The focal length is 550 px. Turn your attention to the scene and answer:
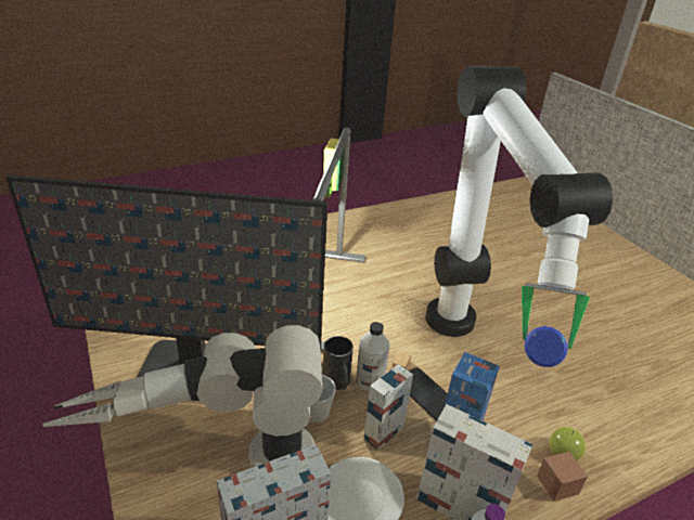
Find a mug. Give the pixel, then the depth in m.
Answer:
(337, 363), 1.192 m

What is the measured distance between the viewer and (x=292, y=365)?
880 millimetres

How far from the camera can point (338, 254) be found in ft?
5.43

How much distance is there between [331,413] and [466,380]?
0.33m

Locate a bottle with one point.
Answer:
[372, 356]

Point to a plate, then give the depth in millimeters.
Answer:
[364, 491], 1033 millimeters

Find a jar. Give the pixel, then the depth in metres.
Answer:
(545, 347), 0.949 metres

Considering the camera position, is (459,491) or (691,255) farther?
(691,255)

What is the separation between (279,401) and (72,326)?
572mm

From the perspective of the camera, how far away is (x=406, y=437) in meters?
1.14

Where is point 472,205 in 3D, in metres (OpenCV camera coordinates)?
(0.280, -0.123, 1.238)

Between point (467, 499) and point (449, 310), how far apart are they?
529 millimetres

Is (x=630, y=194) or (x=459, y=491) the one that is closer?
(x=459, y=491)

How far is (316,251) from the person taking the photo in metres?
1.05

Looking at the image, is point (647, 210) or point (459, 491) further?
point (647, 210)

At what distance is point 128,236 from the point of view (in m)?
1.06

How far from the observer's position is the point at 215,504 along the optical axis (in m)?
1.00

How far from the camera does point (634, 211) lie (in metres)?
1.82

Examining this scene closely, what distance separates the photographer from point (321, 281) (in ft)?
3.56

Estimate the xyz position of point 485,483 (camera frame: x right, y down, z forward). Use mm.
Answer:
(228, 369, 910)

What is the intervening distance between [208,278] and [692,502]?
166.9 centimetres
